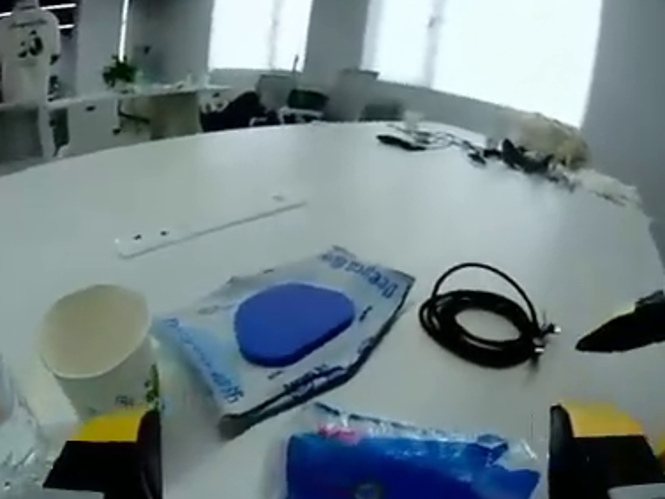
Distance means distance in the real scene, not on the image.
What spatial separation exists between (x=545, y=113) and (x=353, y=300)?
2280 mm

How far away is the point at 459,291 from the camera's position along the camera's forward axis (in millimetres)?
361

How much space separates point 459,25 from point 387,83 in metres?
0.735

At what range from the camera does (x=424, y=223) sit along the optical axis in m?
0.547

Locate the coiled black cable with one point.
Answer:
[484, 314]

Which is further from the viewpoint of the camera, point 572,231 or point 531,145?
point 531,145

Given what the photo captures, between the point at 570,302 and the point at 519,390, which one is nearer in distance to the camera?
the point at 519,390

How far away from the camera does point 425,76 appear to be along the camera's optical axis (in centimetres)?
243.2

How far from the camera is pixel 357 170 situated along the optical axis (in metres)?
0.778

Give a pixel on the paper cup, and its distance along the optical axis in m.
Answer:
(99, 346), 0.156 m

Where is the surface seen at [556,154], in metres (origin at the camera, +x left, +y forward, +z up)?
(-0.936, 1.329, 0.405)

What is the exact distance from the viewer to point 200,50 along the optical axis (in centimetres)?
409.4

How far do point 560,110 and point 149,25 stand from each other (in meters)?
6.175

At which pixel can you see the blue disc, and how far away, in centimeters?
[290, 327], 28.3 centimeters

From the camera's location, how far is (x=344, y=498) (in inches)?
6.17

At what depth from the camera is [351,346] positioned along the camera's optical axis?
27.7cm

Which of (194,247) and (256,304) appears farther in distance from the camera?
(194,247)

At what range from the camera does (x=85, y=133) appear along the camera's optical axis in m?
2.342

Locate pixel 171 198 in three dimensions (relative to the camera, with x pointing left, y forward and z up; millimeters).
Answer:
(249, 538, 80)

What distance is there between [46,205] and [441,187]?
0.740m
